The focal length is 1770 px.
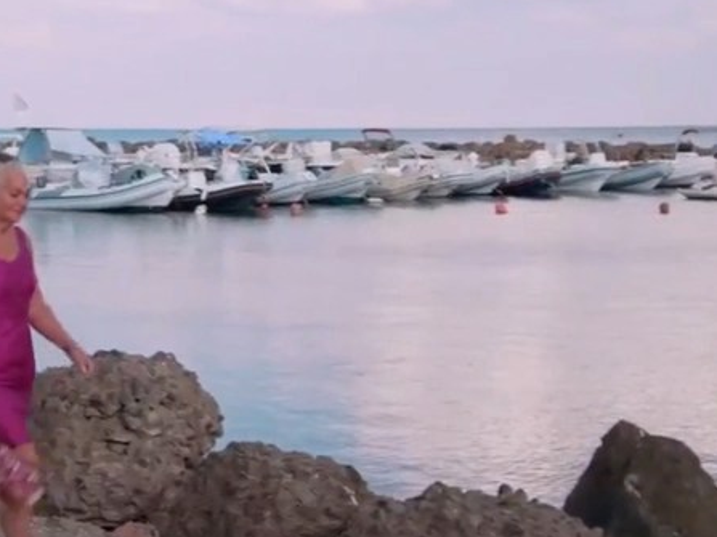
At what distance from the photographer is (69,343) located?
17.1ft

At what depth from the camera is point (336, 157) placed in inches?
2161

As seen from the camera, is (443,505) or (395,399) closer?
(443,505)

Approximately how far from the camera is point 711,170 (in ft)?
170

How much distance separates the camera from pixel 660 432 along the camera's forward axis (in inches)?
500

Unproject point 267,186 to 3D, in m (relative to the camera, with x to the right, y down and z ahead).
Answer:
(-2.15, -1.93, 41.64)

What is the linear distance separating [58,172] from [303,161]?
47.3 ft

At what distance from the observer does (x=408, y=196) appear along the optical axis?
1905 inches

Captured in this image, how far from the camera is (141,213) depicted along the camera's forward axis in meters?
36.9

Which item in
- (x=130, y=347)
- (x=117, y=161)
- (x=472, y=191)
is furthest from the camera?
(x=472, y=191)

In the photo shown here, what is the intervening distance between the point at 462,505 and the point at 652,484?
41.9 inches

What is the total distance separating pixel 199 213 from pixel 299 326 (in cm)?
2027

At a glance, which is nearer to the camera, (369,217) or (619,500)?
(619,500)

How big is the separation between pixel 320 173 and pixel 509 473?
120 ft

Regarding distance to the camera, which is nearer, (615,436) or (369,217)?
(615,436)

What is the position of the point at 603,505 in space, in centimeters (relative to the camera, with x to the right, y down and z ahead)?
(97, 95, 715)

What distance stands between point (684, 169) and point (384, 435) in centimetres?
4266

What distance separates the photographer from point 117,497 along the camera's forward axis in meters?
7.38

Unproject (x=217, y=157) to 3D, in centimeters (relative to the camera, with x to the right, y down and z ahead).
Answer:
(-386, -303, 4827)

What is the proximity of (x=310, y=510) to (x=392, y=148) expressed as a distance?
6534cm

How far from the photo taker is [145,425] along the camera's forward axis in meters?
7.52

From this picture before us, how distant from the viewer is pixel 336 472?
7.33 meters

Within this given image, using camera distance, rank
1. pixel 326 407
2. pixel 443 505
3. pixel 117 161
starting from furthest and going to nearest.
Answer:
pixel 117 161
pixel 326 407
pixel 443 505
